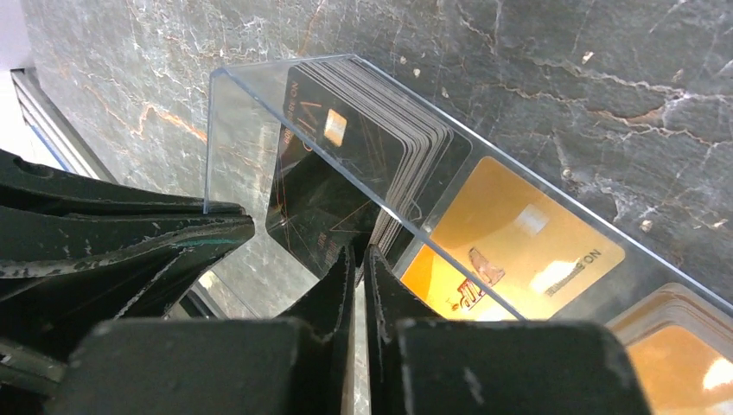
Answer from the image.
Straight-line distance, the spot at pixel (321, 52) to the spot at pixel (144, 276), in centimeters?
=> 11.3cm
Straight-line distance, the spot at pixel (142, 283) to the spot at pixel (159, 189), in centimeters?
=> 22.6cm
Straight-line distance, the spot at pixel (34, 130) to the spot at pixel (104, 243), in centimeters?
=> 56.6cm
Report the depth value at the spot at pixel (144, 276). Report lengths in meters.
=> 0.132m
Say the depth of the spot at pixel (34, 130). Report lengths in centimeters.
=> 50.7cm
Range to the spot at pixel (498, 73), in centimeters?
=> 12.1cm
